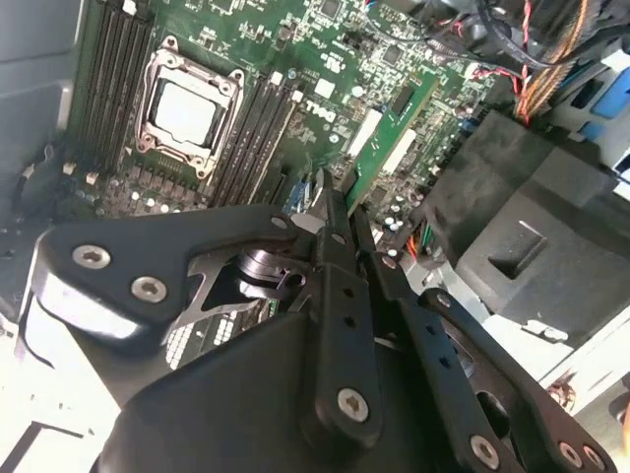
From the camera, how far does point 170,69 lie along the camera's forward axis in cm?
30.7

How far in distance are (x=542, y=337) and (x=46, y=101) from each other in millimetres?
397

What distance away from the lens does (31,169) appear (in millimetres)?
313

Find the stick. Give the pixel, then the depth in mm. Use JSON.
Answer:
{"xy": [393, 138], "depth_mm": 153}

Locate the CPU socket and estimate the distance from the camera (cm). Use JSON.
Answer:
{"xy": [188, 109], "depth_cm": 32.1}

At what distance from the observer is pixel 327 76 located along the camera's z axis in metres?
0.31

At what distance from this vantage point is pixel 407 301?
105mm

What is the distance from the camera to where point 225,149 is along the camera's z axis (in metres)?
0.34

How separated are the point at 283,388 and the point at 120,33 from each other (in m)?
0.32

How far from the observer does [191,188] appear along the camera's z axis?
14.28 inches

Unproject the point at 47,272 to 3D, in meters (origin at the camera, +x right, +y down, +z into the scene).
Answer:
(-0.047, 0.007, 0.068)

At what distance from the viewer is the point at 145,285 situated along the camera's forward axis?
7.4 cm

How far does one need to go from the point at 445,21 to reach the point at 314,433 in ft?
1.02

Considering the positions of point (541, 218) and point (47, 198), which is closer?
point (541, 218)

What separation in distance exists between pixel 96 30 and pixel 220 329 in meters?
0.26

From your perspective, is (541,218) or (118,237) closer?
(118,237)

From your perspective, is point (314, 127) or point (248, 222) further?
point (314, 127)

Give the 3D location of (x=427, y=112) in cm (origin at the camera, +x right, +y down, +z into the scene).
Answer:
(9.6, -10.1, 32.6)

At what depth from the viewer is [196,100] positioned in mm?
317
